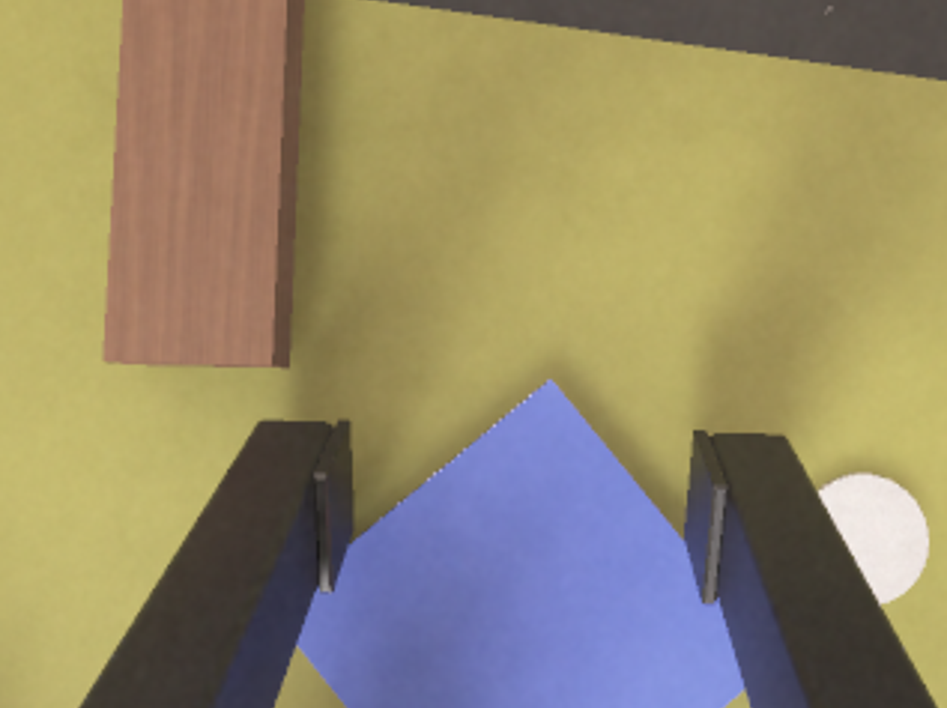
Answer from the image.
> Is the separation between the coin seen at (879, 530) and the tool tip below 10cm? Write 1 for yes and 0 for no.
1
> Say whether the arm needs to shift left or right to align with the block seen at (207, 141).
Left
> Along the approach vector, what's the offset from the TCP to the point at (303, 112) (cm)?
Approx. 3.2cm
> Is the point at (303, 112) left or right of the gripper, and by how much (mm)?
Left by 39mm
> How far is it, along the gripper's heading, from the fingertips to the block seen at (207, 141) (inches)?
Approx. 0.5in
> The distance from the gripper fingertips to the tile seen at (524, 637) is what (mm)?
Approx. 27mm
